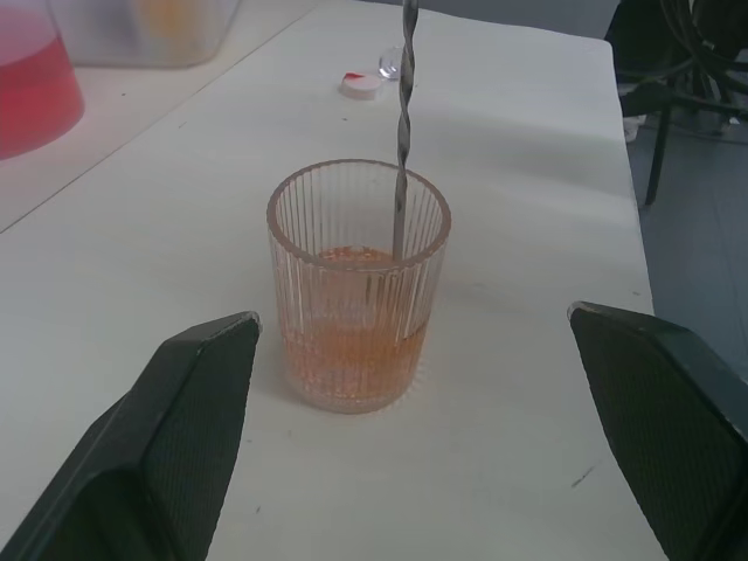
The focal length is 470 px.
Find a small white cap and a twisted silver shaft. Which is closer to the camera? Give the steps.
Small white cap: at (357, 87), depth ≈ 43.7 cm
Twisted silver shaft: at (401, 192), depth ≈ 19.6 cm
Compare the depths: 19.6 < 43.7
Closer: twisted silver shaft
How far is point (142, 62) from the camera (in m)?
0.441
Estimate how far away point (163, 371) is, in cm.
6.9
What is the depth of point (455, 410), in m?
0.218
